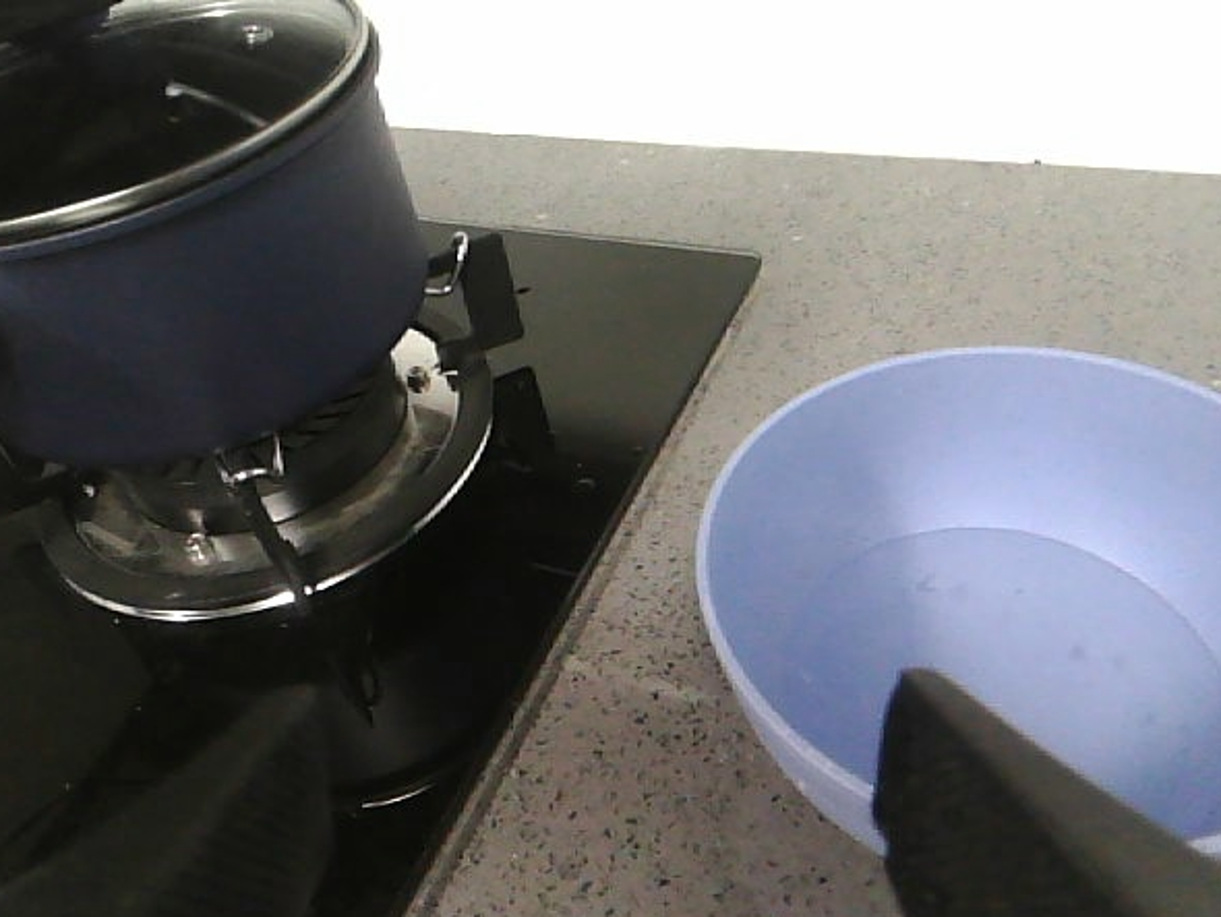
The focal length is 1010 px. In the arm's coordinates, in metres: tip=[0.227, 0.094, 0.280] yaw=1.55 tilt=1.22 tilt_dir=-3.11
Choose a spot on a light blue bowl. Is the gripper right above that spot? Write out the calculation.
Light blue bowl: at (1025, 522)
Spot straight below the gripper: below the image
Gap right in the image ≈ 0.104 m
Gap up in the image ≈ 0.148 m
Image right, in the arm's axes = (cos(yaw), sin(yaw)) = (cos(1.55), sin(1.55)) = (0.021, 1.000)
Image up, in the arm's axes = (-sin(yaw), cos(yaw)) = (-1.000, 0.021)
Move = gap right × image right + gap up × image up = 0.104 × (0.021, 1.000) + 0.148 × (-1.000, 0.021) = (-0.146, 0.107) m
Goal = tip + move = (0.227, 0.094) + (-0.146, 0.107) = (0.081, 0.201) m
Length of the move = √((-0.146)² + 0.107²) = 0.181 m
Lined up (within 0.02 m)? 0.181 ≥ 0.02, so no
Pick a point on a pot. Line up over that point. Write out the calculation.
Pot: at (183, 249)
Spot straight below the gripper: below the image
Gap right in the image ≈ -0.111 m
Gap up in the image ≈ 0.173 m
Image right, in the arm's axes = (cos(yaw), sin(yaw)) = (cos(1.55), sin(1.55)) = (0.021, 1.000)
Image up, in the arm's axes = (-sin(yaw), cos(yaw)) = (-1.000, 0.021)
Move = gap right × image right + gap up × image up = -0.111 × (0.021, 1.000) + 0.173 × (-1.000, 0.021) = (-0.175, -0.107) m
Goal = tip + move = (0.227, 0.094) + (-0.175, -0.107) = (0.052, -0.013) m
Length of the move = √((-0.175)² + (-0.107)²) = 0.205 m
Lined up before the move (within 0.02 m)? 0.205 ≥ 0.02, so no
